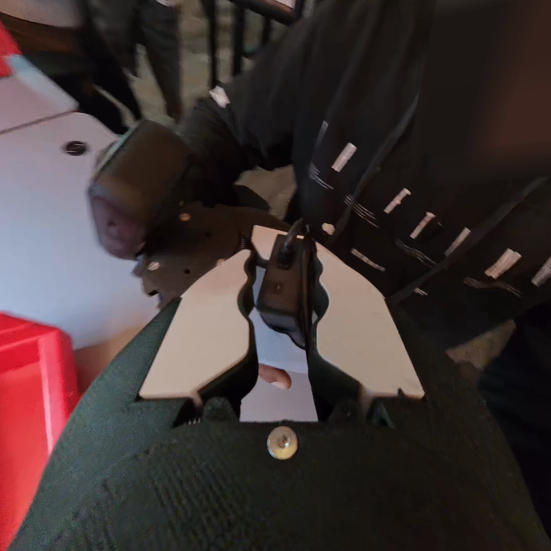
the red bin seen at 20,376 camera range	26.7 centimeters
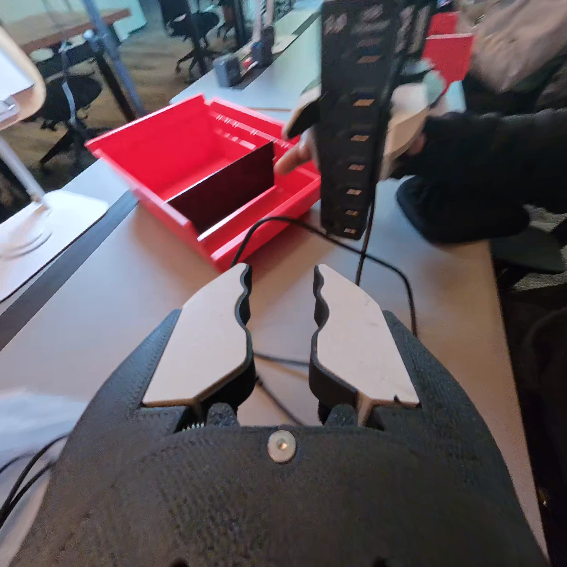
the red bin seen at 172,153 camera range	43.7 centimeters
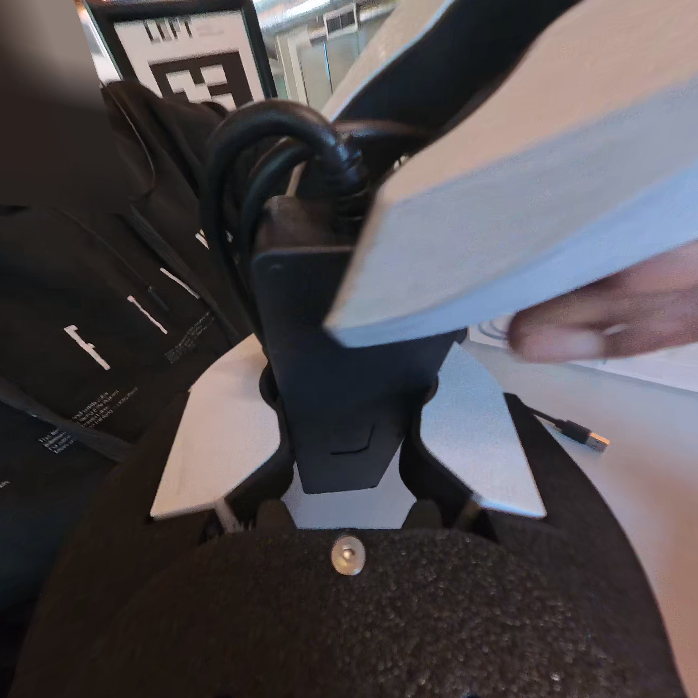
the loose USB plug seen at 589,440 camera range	23.4 centimeters
